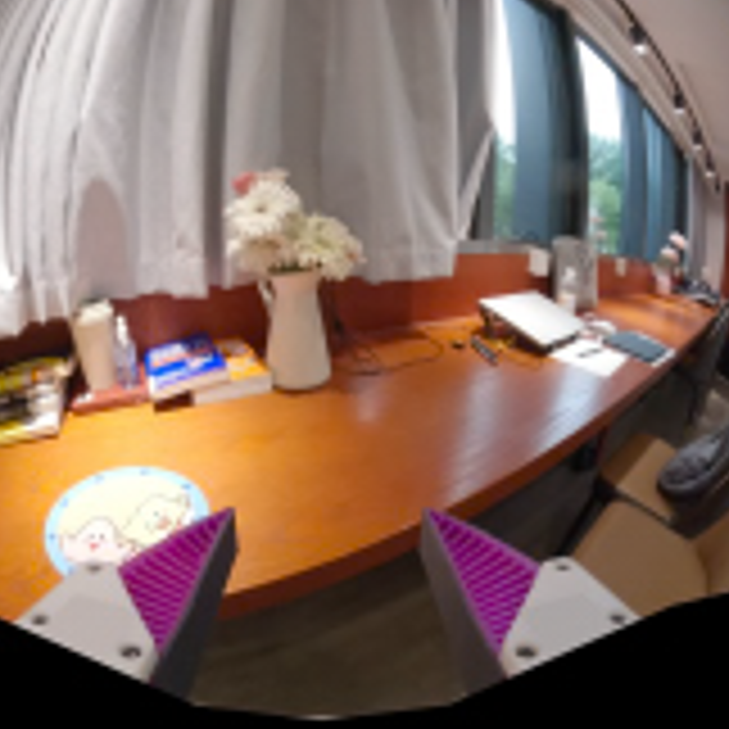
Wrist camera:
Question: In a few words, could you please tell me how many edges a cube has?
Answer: Twelve edges.

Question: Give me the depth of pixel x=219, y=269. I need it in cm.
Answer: Looks like 69.7 cm.

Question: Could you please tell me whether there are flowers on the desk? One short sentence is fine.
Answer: Yes, there are flowers on the desk.

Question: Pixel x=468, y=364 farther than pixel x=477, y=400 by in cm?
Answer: Pixel x=468, y=364 sits 15.4 cm further back.

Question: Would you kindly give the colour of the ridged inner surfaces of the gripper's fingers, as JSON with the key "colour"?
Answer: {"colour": "purple"}

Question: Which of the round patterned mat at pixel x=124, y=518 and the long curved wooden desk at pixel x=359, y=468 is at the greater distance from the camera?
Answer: The long curved wooden desk sits farther back.

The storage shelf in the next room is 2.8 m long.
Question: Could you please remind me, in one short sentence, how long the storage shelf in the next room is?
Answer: The storage shelf in the next room is 2.8 m long.

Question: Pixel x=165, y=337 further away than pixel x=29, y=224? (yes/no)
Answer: Yes.

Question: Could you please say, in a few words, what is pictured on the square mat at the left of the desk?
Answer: The mat is round; it shows cartoon animals.

